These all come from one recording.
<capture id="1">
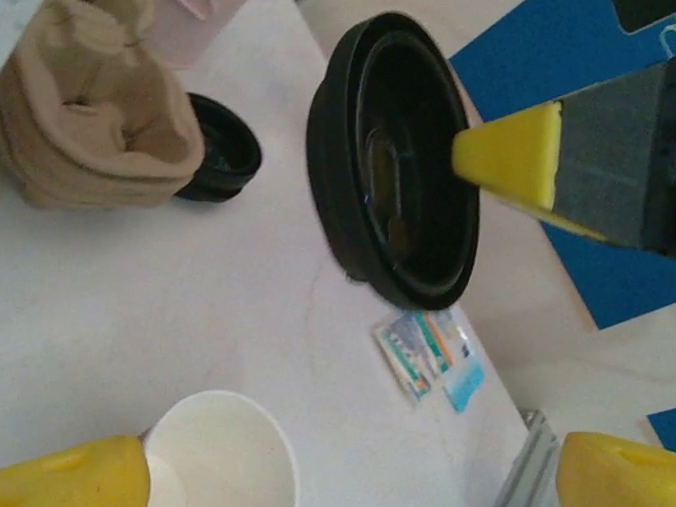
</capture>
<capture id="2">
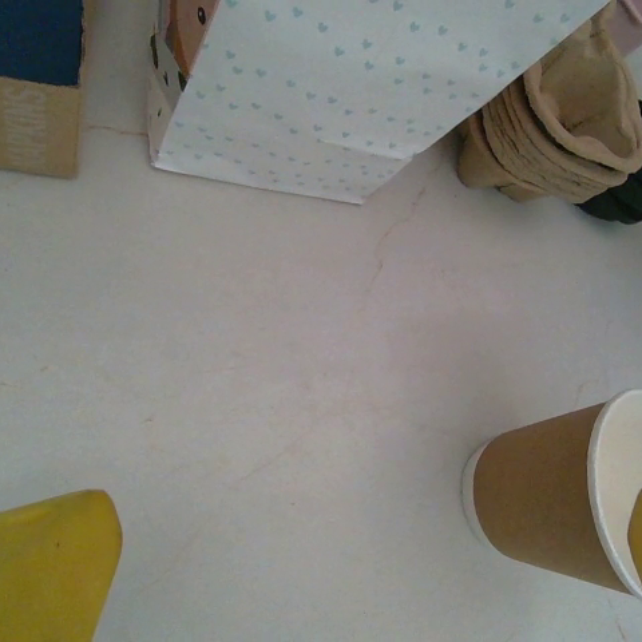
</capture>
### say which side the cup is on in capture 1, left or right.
Left

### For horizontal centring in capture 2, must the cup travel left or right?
Left

